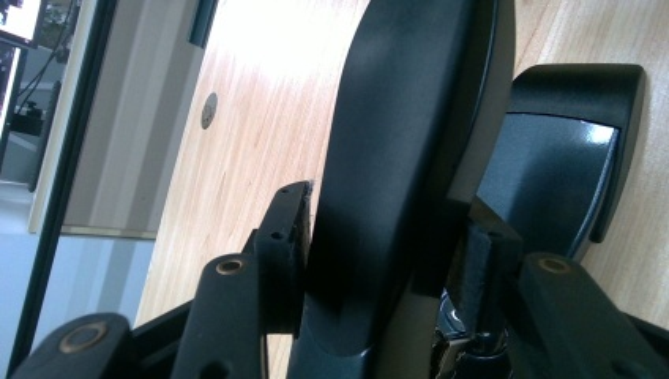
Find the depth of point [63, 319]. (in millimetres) Around 1211 mm
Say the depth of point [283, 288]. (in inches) Around 2.9 in
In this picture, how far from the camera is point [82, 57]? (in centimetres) Around 95.0 cm
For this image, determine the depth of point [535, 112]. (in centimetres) Around 13.3 cm
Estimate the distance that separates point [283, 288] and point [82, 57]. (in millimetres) Around 1185 mm
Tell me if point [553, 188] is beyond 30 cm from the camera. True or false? False
